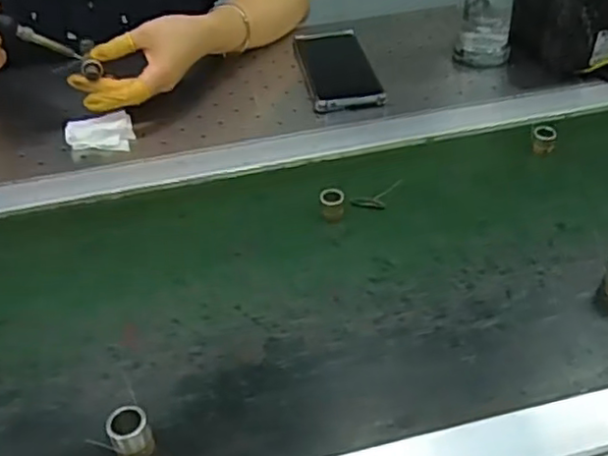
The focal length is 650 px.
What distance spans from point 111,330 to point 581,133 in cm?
47.3

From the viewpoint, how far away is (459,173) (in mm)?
592

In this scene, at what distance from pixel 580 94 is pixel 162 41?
432mm

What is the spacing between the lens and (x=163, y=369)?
0.446m

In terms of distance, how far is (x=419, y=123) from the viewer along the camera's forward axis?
2.157ft

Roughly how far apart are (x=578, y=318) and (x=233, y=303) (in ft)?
0.824

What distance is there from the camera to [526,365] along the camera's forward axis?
43.7cm

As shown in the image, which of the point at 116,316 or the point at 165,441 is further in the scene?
the point at 116,316

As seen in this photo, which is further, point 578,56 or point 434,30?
point 434,30

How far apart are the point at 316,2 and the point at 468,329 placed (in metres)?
2.078

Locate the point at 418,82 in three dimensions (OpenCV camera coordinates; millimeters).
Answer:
(127, -161, 719)

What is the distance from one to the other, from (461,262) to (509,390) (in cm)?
11.4

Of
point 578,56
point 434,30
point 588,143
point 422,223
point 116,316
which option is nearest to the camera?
point 116,316

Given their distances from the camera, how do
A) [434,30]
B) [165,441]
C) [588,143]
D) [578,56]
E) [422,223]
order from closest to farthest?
[165,441]
[422,223]
[588,143]
[578,56]
[434,30]

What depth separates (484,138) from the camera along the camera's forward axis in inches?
25.24

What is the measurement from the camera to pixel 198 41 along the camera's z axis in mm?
671

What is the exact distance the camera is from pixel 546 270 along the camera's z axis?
1.639 feet

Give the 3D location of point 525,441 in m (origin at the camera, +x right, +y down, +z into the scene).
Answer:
(0.241, 0.232, 0.703)

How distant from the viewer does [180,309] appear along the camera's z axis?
19.08 inches

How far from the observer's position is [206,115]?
2.226 ft

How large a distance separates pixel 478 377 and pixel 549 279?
0.111m

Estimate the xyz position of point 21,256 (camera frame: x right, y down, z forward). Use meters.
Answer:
(-0.229, 0.024, 0.533)

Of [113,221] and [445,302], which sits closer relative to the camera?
[445,302]
